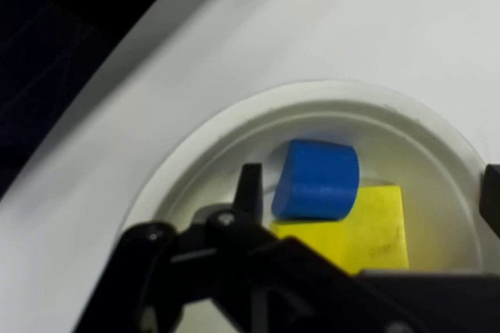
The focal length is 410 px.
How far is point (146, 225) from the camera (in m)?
0.108
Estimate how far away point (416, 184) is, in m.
0.184
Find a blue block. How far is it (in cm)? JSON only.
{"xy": [315, 194], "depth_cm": 17.2}
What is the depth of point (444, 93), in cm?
21.0
